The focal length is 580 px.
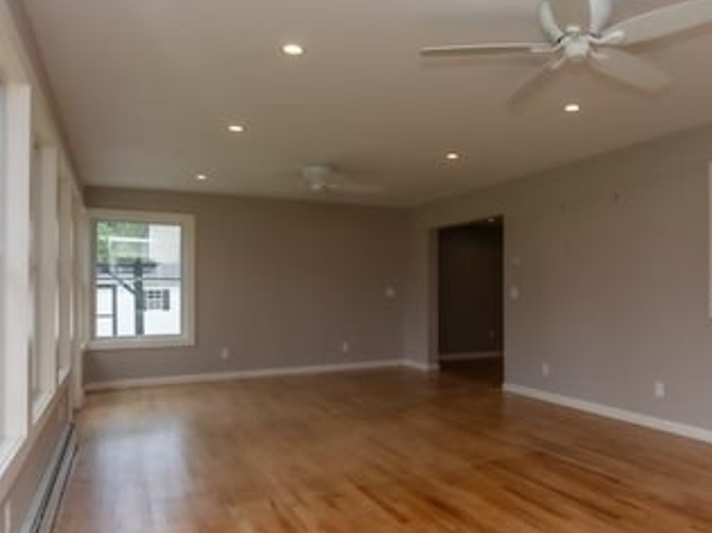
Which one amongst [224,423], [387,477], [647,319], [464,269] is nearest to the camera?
[387,477]

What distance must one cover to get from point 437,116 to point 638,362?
9.34 feet

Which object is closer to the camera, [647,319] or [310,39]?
[310,39]

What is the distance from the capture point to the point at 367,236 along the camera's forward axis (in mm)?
9103

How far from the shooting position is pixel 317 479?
12.7 feet

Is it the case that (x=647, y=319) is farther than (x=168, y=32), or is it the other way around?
(x=647, y=319)

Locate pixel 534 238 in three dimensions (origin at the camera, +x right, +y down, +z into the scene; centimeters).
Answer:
(206, -32, 634)

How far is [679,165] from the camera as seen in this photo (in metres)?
4.53

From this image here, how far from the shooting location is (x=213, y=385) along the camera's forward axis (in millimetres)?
7818

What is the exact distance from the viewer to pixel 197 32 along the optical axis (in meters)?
3.18

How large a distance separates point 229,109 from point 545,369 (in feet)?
13.5

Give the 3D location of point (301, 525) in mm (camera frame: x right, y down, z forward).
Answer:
(-253, 1366, 3147)

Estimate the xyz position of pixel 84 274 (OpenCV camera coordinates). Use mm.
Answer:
(-3103, 99, 7541)

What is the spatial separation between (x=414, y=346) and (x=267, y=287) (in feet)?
7.88

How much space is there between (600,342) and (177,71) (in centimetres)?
426

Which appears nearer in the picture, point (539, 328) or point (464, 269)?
point (539, 328)

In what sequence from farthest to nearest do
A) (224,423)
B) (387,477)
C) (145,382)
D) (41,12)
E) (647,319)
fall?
(145,382), (224,423), (647,319), (387,477), (41,12)

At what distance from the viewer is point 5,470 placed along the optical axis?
236 centimetres

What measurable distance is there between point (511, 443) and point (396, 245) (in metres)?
5.15

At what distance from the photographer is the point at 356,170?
6444 millimetres

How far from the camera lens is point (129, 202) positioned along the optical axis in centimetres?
802

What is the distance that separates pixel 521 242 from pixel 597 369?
5.92ft

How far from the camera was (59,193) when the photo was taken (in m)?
4.74
